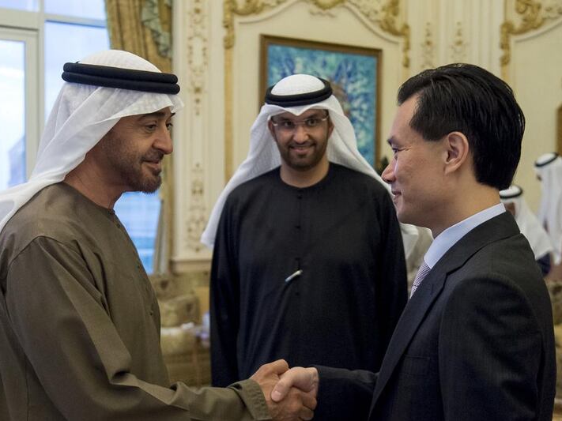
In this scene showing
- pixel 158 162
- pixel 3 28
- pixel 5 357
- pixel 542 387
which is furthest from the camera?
pixel 3 28

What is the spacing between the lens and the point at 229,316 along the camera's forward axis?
300 centimetres

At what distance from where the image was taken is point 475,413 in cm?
128

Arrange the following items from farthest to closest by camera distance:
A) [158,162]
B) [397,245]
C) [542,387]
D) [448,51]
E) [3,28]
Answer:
[448,51], [3,28], [397,245], [158,162], [542,387]

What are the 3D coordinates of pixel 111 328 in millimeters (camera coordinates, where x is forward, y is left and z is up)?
(1676, 397, -277)

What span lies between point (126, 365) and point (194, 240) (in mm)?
5097

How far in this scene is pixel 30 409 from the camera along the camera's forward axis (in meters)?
1.67

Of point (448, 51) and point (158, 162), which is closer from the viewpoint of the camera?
point (158, 162)

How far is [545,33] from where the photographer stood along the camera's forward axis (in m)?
7.90

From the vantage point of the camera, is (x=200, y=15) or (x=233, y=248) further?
(x=200, y=15)

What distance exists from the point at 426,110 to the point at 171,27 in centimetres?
555

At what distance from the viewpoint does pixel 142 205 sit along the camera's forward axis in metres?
6.77

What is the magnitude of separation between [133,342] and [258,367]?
1.09 m

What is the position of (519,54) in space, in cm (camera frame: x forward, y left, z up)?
(801, -265, 173)

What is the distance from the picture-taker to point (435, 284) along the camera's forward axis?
1.49 m

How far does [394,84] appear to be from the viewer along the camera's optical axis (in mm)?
7985

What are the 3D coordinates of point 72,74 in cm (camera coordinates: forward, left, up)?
(194, 56, 37)

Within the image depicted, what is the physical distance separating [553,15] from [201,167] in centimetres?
423

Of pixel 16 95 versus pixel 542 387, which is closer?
pixel 542 387

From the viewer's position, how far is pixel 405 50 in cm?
802

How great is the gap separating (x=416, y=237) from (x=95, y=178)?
1.76 meters

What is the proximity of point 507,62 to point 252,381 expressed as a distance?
22.4ft

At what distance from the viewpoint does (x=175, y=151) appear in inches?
264
